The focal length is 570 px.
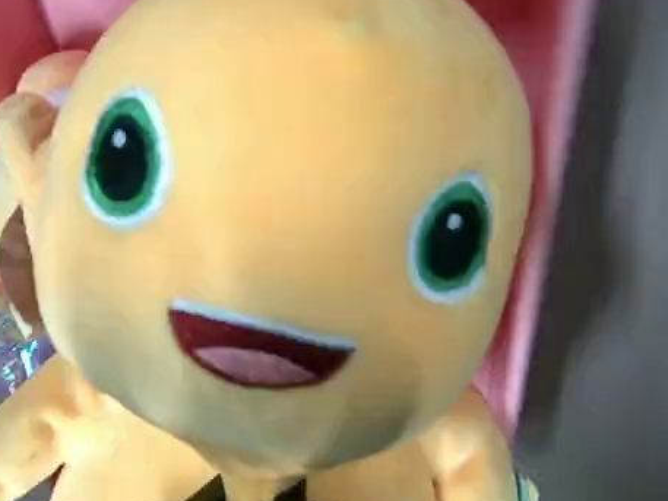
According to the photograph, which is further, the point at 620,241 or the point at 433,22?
the point at 620,241

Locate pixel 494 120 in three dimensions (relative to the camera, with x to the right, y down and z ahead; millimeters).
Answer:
(26, -21, 97)

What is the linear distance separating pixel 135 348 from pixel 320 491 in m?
0.06

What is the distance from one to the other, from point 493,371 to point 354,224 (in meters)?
0.13

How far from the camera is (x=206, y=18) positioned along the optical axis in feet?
0.29

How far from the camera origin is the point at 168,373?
9.6cm

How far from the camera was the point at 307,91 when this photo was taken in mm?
83

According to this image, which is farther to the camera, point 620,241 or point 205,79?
point 620,241

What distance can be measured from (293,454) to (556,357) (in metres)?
0.21

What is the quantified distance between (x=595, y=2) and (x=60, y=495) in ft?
0.75

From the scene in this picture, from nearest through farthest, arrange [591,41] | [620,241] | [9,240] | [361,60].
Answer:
[361,60] < [9,240] < [591,41] < [620,241]

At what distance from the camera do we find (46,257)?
0.347 ft

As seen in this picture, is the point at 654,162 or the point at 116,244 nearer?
the point at 116,244

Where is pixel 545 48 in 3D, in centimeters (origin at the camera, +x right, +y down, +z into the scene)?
(7.4, -7.0, 20.8)

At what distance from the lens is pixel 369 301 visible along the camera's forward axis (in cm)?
9.3

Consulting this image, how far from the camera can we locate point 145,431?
5.64 inches

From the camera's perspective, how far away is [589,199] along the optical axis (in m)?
0.24

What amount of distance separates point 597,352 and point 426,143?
22.5cm

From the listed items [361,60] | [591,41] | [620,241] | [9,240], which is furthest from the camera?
[620,241]

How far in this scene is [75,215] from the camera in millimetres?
97

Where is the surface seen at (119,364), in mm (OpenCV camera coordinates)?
(-39, 21, 100)

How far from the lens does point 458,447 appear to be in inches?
6.50

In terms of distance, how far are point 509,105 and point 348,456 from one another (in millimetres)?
70
